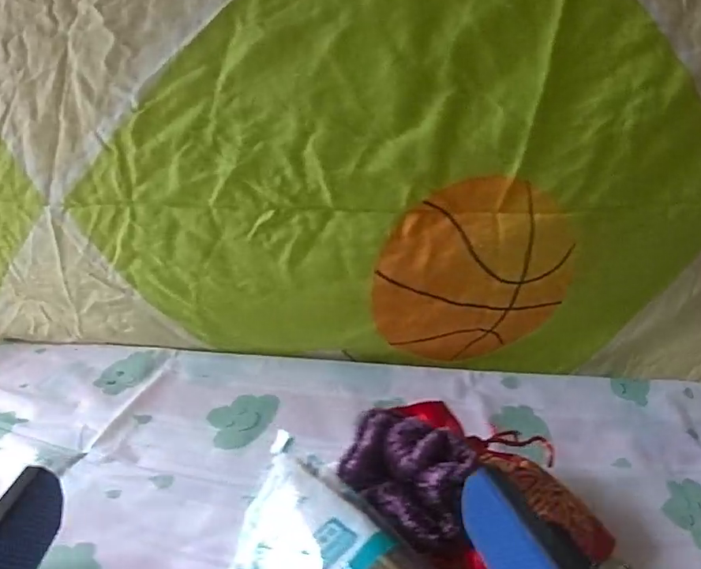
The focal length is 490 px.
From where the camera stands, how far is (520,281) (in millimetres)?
330

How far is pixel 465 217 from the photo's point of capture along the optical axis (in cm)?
31.0

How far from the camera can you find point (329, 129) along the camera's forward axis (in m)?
0.294

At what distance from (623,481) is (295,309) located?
0.843ft

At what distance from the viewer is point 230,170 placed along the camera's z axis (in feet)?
1.008

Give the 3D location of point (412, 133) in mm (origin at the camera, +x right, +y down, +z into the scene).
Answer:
(41, -94, 292)

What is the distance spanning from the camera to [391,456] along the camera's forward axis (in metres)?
0.176

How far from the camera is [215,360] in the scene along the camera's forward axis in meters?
0.379

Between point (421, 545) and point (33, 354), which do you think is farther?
point (33, 354)

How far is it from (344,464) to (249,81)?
0.235 m

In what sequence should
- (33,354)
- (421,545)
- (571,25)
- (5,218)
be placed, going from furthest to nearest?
(33,354) → (5,218) → (571,25) → (421,545)

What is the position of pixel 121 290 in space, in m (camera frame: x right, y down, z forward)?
(-0.181, 0.003, 0.353)

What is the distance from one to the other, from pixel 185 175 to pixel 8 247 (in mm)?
194

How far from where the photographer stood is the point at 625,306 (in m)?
0.346

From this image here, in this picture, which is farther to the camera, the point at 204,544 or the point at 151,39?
the point at 151,39

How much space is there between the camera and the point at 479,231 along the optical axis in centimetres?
31.1

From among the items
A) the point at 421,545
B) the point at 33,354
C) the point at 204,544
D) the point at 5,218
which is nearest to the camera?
the point at 421,545

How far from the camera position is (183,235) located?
1.075 feet

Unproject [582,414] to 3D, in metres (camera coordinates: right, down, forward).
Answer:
(0.177, 0.091, 0.323)

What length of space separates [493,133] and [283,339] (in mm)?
216

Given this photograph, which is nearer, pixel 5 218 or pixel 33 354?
pixel 5 218

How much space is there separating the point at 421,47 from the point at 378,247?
0.440 ft

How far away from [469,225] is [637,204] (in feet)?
0.431
